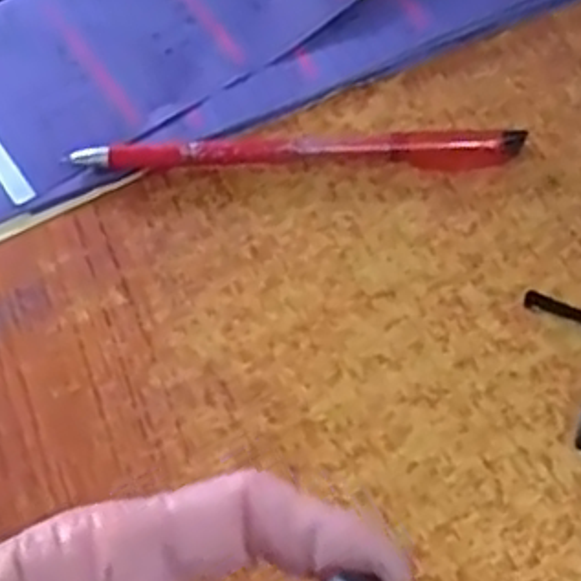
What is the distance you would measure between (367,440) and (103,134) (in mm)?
163

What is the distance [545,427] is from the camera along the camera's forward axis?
0.341 m

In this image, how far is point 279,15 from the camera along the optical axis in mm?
432

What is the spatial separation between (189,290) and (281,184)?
0.056 m

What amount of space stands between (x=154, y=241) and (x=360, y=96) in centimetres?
10.4

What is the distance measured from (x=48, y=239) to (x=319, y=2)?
0.498 feet

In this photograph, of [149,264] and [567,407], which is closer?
[567,407]

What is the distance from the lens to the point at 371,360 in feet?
1.178

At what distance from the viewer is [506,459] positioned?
338 millimetres

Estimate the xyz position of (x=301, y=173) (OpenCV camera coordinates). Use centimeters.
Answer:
(0.4, -4.6, 39.7)

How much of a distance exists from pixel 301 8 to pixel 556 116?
0.389 feet

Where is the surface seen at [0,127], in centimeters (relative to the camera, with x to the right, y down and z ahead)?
(-12.0, -6.8, 42.6)

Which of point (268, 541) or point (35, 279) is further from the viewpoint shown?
point (35, 279)

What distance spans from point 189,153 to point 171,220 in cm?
2.8

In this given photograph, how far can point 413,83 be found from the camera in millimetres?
416

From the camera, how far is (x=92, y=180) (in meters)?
0.402

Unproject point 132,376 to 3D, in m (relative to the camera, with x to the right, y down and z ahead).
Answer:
(-0.055, 0.030, 0.364)

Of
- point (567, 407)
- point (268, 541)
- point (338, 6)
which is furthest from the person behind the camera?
point (338, 6)

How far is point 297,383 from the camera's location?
1.171ft

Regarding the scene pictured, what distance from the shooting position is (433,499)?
0.334 m

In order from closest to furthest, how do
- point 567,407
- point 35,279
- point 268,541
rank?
point 268,541 → point 567,407 → point 35,279

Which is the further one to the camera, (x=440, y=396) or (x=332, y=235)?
(x=332, y=235)

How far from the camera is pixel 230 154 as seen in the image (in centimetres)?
39.8
